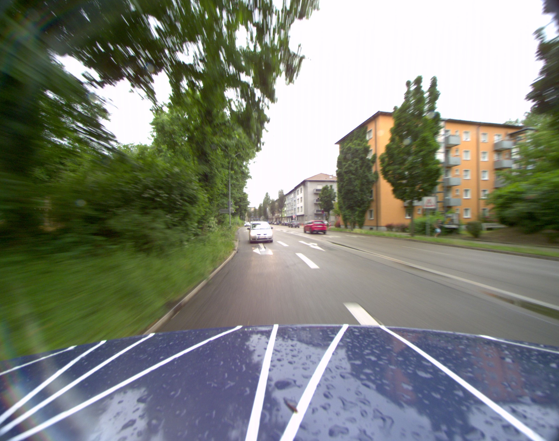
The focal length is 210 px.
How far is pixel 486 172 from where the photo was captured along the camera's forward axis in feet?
101

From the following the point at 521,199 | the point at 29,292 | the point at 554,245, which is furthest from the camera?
the point at 521,199

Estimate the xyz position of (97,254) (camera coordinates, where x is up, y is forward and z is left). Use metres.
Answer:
(-0.88, 5.29, 4.73)

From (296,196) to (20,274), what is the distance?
71797mm

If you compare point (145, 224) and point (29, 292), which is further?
point (145, 224)

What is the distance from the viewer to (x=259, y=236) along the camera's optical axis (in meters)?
14.3

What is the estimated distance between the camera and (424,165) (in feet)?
50.7

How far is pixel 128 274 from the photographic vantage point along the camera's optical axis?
4197 mm

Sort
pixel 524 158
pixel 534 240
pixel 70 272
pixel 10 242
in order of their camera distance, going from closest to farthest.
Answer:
pixel 70 272
pixel 10 242
pixel 534 240
pixel 524 158

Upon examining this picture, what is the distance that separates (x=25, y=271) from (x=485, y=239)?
68.2 feet

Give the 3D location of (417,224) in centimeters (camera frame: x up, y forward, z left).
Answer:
(-33, 1904, -1260)

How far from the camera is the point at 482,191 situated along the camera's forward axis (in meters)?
30.6

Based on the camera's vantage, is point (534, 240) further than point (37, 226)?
Yes

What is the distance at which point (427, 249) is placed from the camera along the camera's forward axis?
38.7 ft

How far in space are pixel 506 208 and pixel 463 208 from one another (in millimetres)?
19283

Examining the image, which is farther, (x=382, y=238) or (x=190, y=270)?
(x=382, y=238)

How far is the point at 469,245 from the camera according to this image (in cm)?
1154

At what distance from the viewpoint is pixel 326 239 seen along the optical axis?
16.8 metres

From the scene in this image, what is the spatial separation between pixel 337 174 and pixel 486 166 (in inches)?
934

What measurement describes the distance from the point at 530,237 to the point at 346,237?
10.7 meters

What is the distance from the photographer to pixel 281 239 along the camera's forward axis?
685 inches

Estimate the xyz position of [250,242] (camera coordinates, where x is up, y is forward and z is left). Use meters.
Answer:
(-1.75, 16.57, 2.38)

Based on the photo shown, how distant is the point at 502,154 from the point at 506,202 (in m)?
26.7
